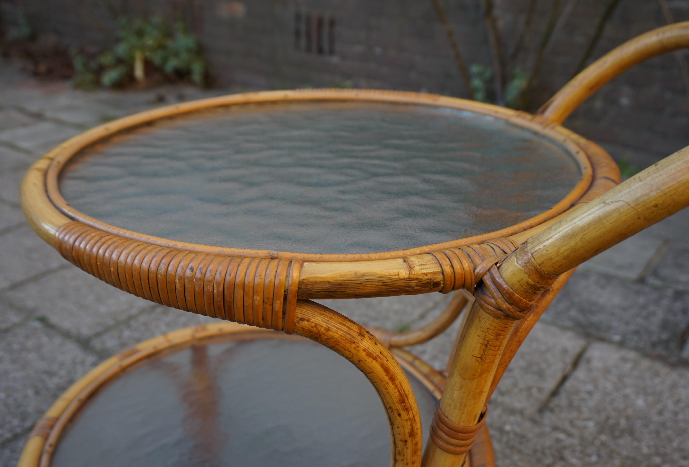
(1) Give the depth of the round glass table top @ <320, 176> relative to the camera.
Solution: 67.8 cm
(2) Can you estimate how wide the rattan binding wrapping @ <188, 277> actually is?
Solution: 3.9 cm
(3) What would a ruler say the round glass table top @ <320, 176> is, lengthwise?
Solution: 45.9 cm
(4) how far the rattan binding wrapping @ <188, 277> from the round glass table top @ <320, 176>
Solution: 20.6 cm
